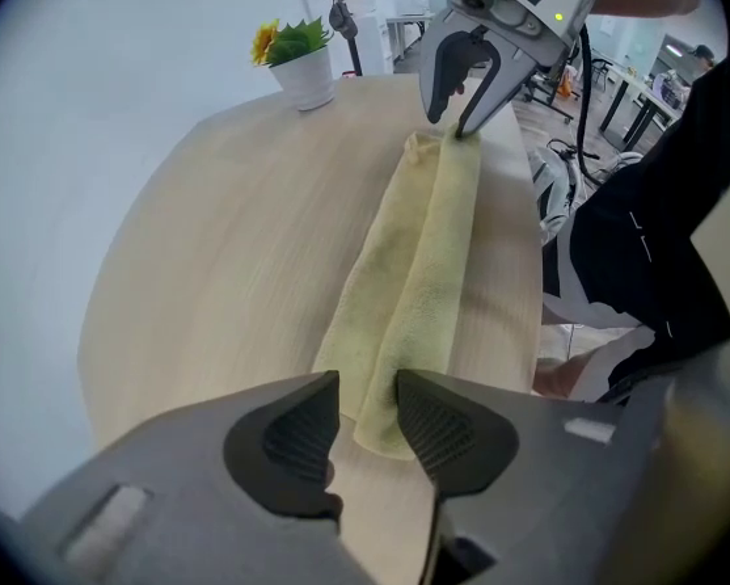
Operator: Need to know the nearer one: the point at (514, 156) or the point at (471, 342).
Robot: The point at (471, 342) is in front.
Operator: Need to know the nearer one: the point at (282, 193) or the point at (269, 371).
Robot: The point at (269, 371) is in front.
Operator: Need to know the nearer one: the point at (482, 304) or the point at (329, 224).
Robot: The point at (482, 304) is in front.
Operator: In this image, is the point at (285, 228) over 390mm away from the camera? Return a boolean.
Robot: False
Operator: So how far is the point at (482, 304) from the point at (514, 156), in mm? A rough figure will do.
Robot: Close to 182mm.
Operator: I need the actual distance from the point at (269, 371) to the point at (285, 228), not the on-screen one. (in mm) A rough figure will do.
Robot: Straight line: 134mm.
